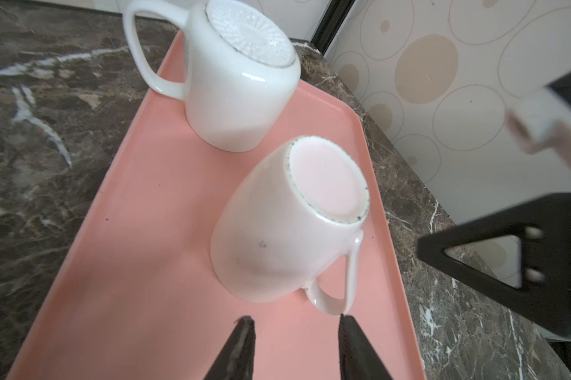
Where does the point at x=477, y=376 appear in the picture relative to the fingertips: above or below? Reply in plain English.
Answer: The point at x=477, y=376 appears below the fingertips in the picture.
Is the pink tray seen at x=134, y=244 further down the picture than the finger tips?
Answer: No.
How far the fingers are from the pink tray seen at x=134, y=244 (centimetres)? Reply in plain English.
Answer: Straight-line range from the fingertips to the pink tray seen at x=134, y=244: 12.2cm.
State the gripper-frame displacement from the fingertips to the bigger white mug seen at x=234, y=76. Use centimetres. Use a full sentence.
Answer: For the tool tip to get to the bigger white mug seen at x=234, y=76, move it 4.1cm left, 9.0cm up and 11.6cm forward.
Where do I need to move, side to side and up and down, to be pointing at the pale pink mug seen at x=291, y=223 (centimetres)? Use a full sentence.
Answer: The alignment correction needed for the pale pink mug seen at x=291, y=223 in the gripper's frame is 0.1cm left and 3.3cm up.
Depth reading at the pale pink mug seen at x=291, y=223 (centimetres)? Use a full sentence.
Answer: The distance from the camera to the pale pink mug seen at x=291, y=223 is 10.3cm.
